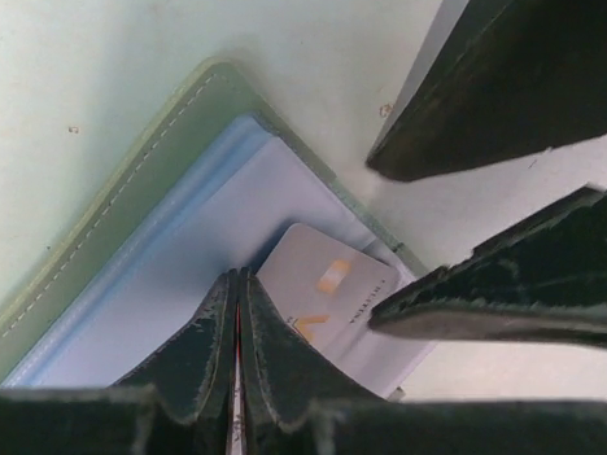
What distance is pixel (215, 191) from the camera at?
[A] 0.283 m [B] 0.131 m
B

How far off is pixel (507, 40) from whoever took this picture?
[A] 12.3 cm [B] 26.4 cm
A

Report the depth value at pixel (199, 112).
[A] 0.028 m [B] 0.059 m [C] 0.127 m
C

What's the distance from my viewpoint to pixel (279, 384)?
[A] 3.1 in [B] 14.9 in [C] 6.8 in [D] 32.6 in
A

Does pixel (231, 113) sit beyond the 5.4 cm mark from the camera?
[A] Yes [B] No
A

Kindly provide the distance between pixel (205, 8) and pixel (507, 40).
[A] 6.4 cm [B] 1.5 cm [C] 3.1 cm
A

